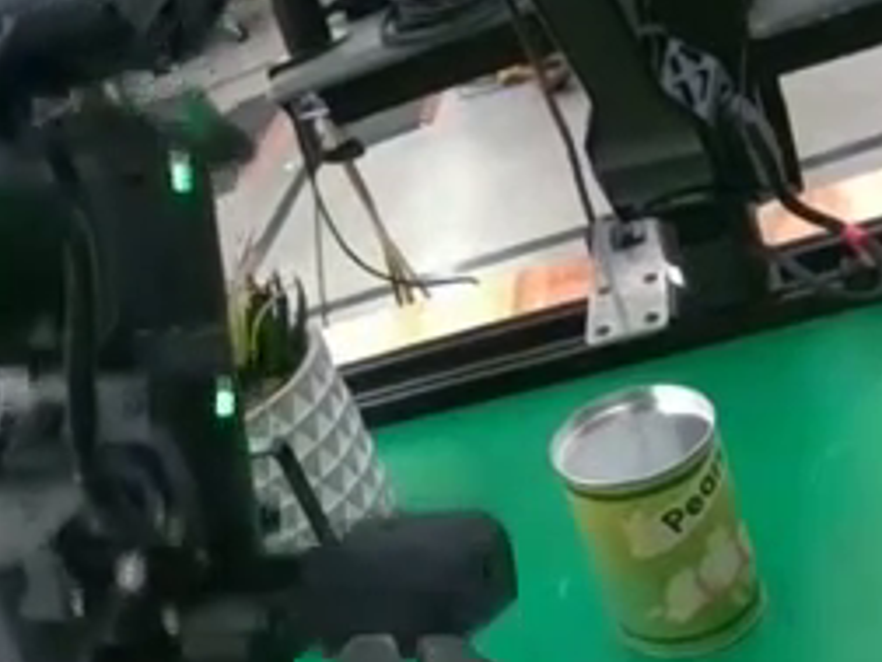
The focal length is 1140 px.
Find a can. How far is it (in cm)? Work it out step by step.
Location: (638, 460)
Endpoints: (622, 395), (693, 651)
Size in the image = √((693 − 622)² + (651 − 395)²) = 266 px
Physical size ≈ 11.8 cm
Distance from the camera = focal length × physical size / size in the image = 1140 × 11.8 / 266 = 50.6 cm
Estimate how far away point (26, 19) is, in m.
0.26
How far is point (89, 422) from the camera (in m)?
0.27
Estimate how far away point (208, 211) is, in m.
0.30
